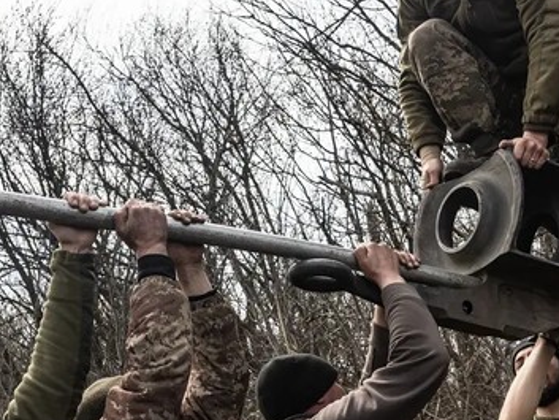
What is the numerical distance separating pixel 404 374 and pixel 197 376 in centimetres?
67

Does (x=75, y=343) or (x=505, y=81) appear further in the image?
(x=505, y=81)

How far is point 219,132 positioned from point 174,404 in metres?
22.1

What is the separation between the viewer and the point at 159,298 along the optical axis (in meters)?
3.35

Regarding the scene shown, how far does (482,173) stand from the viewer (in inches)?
174

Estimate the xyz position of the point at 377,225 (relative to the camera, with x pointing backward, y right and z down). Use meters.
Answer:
(-12.17, 1.00, 0.16)

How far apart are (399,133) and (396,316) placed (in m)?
9.92

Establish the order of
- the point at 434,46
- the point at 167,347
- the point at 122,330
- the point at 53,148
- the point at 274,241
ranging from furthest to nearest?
1. the point at 53,148
2. the point at 122,330
3. the point at 434,46
4. the point at 274,241
5. the point at 167,347

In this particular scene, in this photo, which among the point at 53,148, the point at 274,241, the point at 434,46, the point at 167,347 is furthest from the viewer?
the point at 53,148

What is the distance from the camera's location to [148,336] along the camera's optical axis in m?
3.27

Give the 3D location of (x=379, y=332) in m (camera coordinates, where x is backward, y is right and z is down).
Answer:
(-4.25, 0.36, 0.44)

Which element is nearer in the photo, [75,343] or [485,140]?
[75,343]

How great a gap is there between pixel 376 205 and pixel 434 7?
30.4ft

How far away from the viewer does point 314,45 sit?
14.9 meters

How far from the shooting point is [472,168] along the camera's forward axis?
4.69 metres

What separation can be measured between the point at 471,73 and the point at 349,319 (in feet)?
10.6

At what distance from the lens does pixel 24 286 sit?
23.7m

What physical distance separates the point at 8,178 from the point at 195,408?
75.5 ft

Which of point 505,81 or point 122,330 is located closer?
point 505,81

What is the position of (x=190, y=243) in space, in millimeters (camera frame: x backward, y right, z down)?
(-3832, -286, 108)

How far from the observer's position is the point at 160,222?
11.9 feet

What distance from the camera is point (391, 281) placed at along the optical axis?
12.9 ft

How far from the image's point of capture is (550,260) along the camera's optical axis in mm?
4283
